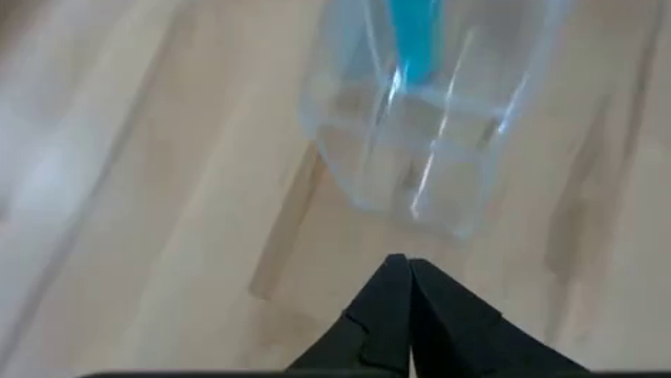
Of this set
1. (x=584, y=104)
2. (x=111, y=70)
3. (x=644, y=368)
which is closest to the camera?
(x=644, y=368)

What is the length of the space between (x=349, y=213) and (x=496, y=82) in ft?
0.336

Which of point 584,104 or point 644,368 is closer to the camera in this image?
point 644,368

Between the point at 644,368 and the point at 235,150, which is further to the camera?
the point at 235,150

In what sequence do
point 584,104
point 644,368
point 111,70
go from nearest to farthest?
point 644,368, point 584,104, point 111,70

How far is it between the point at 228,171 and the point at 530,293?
0.160 m

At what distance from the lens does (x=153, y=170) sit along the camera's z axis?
25.8 cm

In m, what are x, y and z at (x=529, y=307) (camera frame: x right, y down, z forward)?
(0.083, 0.051, 0.191)

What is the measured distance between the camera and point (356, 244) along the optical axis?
21.7 centimetres

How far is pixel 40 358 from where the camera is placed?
228 millimetres

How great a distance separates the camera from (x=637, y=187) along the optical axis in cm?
20.1

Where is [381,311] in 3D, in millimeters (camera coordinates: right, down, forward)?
(8, 20, 76)

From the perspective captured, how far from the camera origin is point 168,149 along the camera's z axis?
261 millimetres

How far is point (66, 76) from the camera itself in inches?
11.57

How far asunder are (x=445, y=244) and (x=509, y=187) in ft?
0.136

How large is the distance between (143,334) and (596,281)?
20.7 centimetres

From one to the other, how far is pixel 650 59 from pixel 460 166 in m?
0.113

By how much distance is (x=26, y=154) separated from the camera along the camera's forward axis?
278 millimetres

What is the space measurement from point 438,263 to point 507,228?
3.6 centimetres

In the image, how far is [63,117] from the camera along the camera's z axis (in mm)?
283

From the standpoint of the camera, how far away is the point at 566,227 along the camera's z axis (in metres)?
0.200

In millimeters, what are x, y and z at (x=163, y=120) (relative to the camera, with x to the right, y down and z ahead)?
(-97, -39, 269)
